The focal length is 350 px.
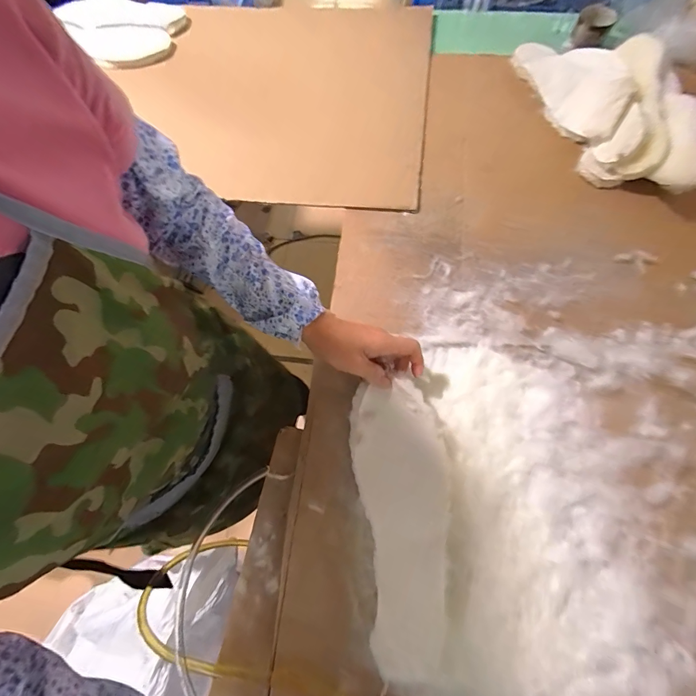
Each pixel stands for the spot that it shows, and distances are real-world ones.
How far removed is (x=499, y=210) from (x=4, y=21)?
55.5 cm

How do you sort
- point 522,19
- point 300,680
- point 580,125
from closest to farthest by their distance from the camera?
1. point 300,680
2. point 580,125
3. point 522,19

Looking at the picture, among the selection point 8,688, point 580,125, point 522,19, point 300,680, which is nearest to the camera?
point 8,688

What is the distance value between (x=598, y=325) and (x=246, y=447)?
1.689ft

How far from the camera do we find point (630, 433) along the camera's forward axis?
36.5 cm

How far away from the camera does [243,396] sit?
0.503 meters

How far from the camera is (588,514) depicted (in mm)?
361

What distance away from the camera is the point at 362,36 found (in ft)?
2.596

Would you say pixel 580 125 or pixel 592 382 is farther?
pixel 580 125

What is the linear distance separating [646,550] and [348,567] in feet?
0.977

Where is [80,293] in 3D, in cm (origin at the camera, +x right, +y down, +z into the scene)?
(-14.1, -2.8, 18.7)

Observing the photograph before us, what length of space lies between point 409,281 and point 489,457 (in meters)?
0.266

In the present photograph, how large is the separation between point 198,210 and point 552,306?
1.499 ft

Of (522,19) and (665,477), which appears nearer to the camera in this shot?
(665,477)

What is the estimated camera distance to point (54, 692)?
259mm

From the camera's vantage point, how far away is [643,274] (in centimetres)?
49.1

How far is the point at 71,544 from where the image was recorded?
22.0cm

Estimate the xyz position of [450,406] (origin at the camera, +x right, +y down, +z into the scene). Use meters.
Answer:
(0.122, 0.070, 0.410)

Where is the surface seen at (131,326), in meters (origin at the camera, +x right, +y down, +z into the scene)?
(-0.132, -0.013, 0.216)

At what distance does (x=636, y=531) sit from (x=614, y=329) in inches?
9.86

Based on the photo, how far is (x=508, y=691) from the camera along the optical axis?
0.321 m

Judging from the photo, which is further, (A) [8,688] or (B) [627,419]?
(B) [627,419]

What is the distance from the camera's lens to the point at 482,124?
0.619 m
